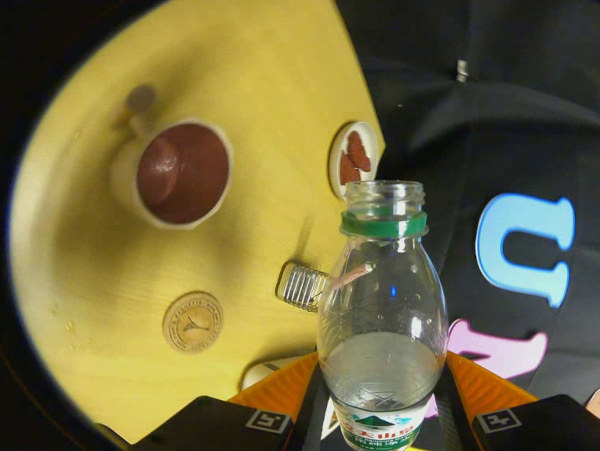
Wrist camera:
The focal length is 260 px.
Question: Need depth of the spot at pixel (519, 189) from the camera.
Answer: 0.528 meters

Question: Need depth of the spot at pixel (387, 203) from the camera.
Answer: 0.084 meters

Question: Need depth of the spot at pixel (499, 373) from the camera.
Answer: 0.382 meters

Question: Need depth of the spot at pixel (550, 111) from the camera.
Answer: 0.522 meters

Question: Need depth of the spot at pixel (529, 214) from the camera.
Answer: 0.488 meters

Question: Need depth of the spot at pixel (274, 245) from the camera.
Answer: 0.426 meters

